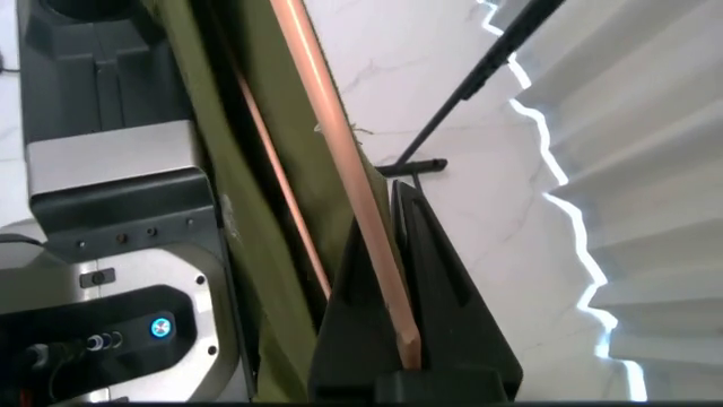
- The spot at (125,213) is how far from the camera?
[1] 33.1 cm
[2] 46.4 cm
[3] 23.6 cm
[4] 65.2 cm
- 1
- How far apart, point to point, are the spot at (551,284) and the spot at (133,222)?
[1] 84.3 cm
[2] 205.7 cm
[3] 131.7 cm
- 3
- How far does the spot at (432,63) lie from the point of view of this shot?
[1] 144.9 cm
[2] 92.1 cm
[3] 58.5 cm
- 1
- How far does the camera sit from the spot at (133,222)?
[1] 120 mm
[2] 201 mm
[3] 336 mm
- 3
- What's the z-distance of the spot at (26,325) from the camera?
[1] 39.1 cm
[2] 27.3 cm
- 2
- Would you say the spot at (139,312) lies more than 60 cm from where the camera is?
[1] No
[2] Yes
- 1
